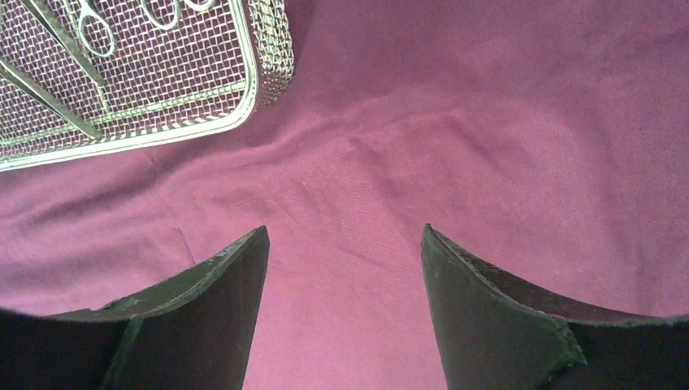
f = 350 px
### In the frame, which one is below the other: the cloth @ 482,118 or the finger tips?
the finger tips

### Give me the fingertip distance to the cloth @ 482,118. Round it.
4 inches

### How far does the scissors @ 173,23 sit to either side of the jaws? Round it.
4 inches left

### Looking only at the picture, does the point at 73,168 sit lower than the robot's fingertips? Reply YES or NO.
NO

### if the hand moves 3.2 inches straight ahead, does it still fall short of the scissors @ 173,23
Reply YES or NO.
YES

